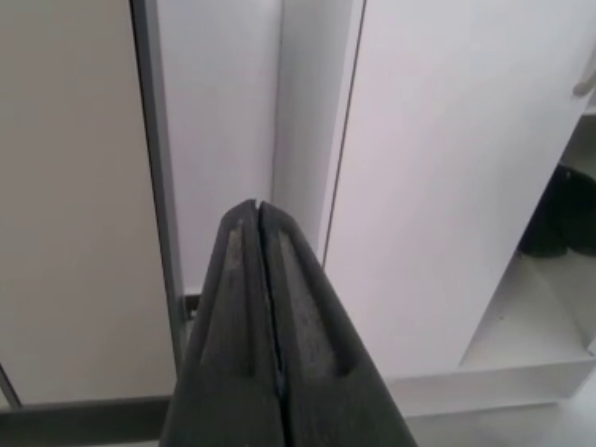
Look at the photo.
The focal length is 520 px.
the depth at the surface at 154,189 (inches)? About 19.4 inches.
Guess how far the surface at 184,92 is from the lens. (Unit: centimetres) About 71.5 centimetres.
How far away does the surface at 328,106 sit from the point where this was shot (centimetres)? About 50.9 centimetres.
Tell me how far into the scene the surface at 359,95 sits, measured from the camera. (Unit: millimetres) About 481 millimetres.
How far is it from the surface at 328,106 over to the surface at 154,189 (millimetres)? About 185 millimetres.
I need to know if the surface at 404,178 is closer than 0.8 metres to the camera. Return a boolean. True
